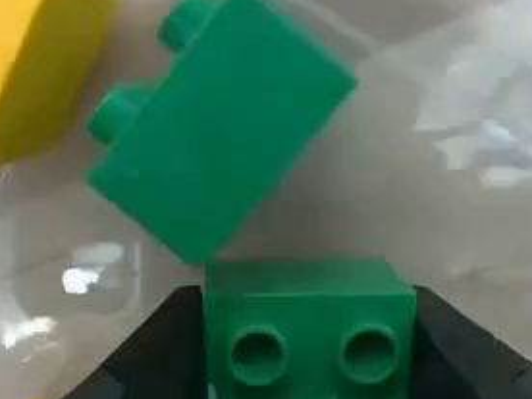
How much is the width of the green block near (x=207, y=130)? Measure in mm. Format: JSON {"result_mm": 19}
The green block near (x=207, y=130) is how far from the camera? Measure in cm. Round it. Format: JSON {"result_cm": 8}
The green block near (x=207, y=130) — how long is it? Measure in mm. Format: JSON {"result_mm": 30}
